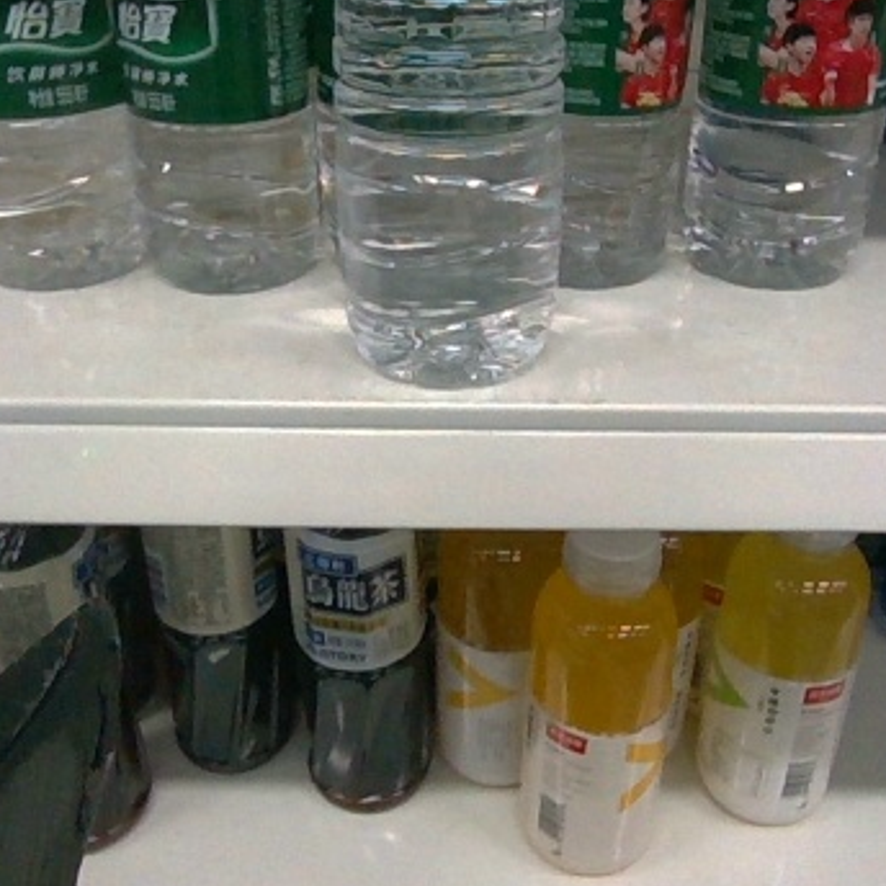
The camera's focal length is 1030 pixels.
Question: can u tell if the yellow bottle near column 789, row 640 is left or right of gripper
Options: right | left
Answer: right

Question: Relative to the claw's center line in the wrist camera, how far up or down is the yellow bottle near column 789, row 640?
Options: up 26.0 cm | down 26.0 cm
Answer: down 26.0 cm

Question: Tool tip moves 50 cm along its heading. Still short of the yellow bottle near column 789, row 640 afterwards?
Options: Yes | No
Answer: No

